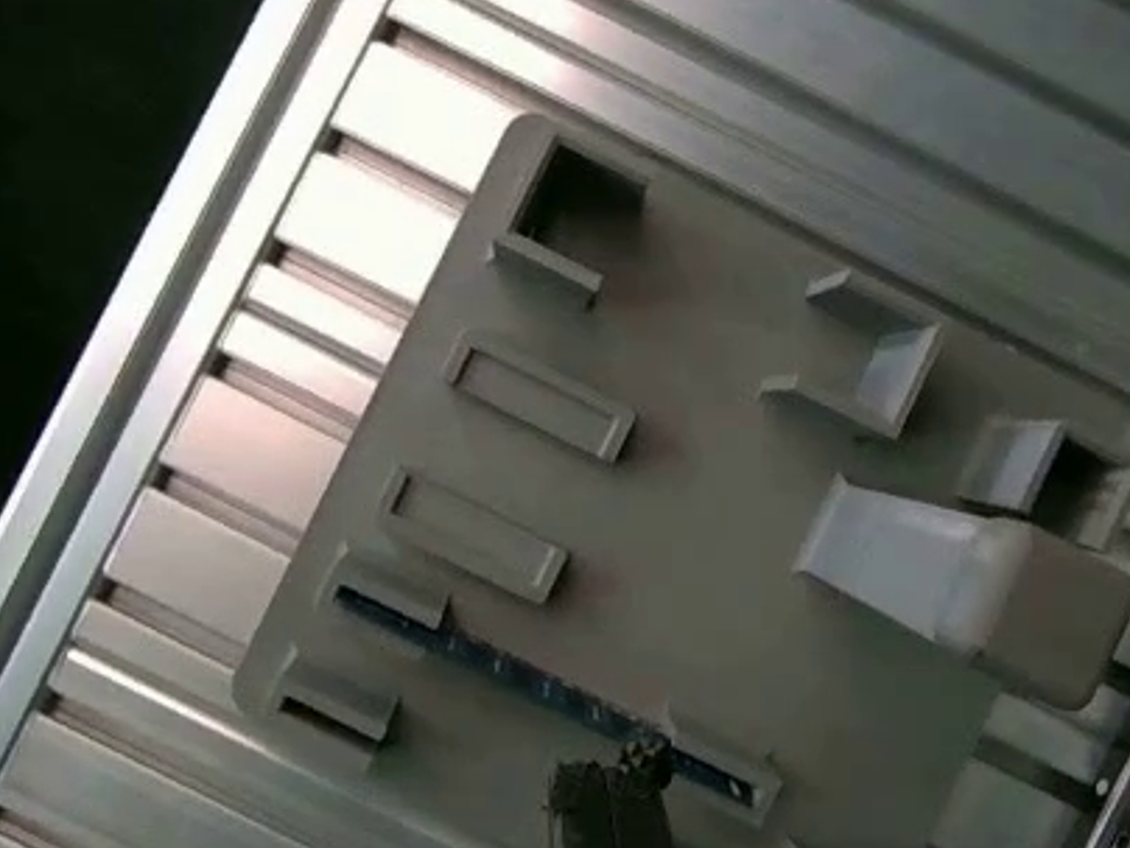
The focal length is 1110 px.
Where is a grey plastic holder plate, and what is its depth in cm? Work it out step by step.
Pixel: (602, 527)
Edges: (372, 404), (985, 711)
Apparent size = √((985 - 372)² + (711 - 404)²) = 686 px
Real size ≈ 21.6 cm
Distance = focal length × real size / apparent size = 1110 × 21.6 / 686 = 35.0 cm
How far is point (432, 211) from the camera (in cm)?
35.4
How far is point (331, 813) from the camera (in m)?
0.348
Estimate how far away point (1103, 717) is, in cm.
35.5
